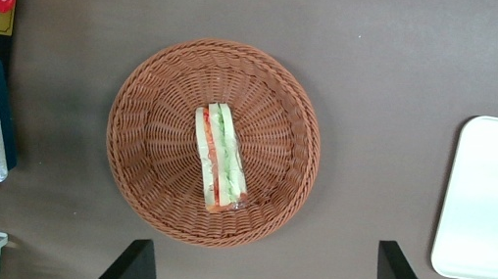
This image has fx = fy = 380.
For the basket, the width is 0.296 m.
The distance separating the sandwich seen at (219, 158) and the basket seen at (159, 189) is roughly 0.145 m.
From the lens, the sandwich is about 0.490 m away.
